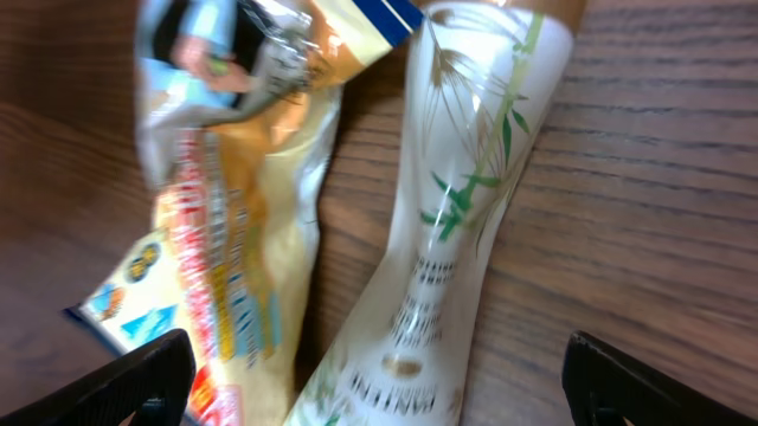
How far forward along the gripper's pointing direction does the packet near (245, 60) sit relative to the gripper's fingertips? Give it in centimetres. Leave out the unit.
4.0
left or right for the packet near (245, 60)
left
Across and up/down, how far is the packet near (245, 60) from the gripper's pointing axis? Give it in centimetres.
3.6 left / 6.5 up
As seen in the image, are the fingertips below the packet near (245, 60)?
yes
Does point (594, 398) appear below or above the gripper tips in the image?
below
